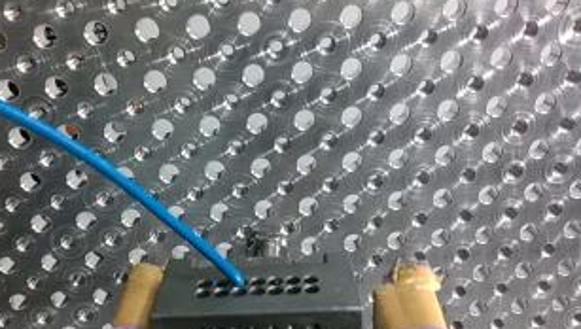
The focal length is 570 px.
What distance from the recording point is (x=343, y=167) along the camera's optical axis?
0.248m

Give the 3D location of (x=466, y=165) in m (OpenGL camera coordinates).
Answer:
(0.076, -0.001, -0.250)

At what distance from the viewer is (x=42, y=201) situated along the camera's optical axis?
0.247m

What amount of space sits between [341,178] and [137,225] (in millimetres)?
94

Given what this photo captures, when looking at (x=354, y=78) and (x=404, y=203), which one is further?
(x=404, y=203)

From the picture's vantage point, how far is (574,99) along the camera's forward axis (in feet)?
0.795

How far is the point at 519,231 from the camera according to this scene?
0.262 m

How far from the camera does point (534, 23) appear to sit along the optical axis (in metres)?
0.232

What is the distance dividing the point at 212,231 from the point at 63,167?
0.070 m

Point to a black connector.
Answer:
(260, 305)

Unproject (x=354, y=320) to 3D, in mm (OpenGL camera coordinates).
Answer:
(14, -33, -120)

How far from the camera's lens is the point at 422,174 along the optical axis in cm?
25.1

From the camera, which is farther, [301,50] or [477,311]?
[477,311]

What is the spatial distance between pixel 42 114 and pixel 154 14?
6.3 centimetres

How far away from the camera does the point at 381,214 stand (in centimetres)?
25.7

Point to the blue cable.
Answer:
[61,140]

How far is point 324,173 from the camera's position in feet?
0.815

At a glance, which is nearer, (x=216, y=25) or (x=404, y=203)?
(x=216, y=25)

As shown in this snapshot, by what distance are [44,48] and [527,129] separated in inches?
7.88
